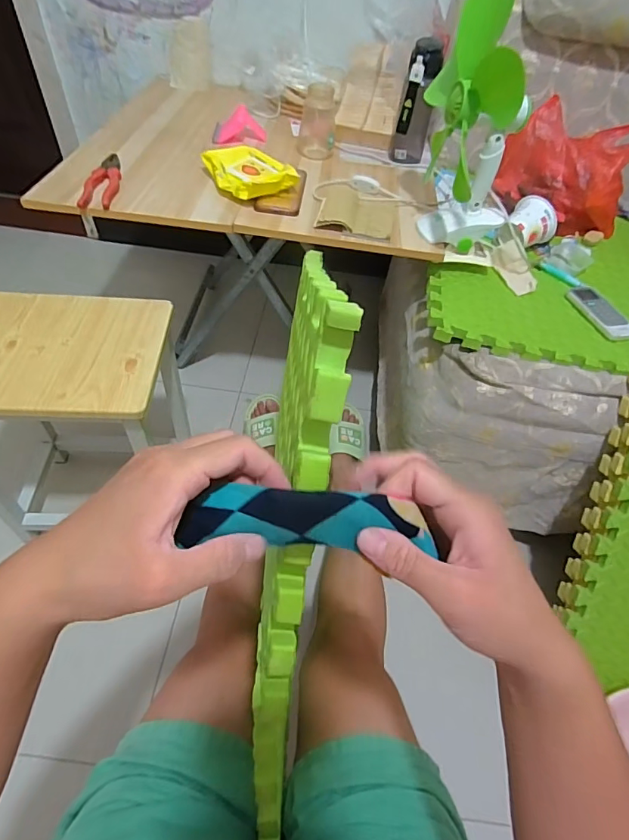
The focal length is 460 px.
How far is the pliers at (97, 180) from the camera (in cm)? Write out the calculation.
Opposite edges: (115, 153), (84, 209)
True span parallel to the image plane ≈ 11.2 cm
Span in the image = sqrt((115 - 84)^2 + (209 - 153)^2) = 64 px
Distance from the camera = focal length * true span / span in the image = 460 * 11.2 / 64 = 80.5 cm
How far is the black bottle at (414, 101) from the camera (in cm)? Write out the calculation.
Opposite edges: (432, 36), (402, 164)
True span parallel to the image plane ≈ 26.0 cm
Span in the image = sqrt((432 - 402)^2 + (164 - 36)^2) = 131 px
Distance from the camera = focal length * true span / span in the image = 460 * 26.0 / 131 = 91.3 cm
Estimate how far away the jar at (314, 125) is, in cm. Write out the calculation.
Opposite edges: (319, 81), (313, 160)
True span parallel to the image plane ≈ 15.9 cm
Span in the image = sqrt((319 - 313)^2 + (160 - 81)^2) = 79 px
Distance from the camera = focal length * true span / span in the image = 460 * 15.9 / 79 = 92.6 cm
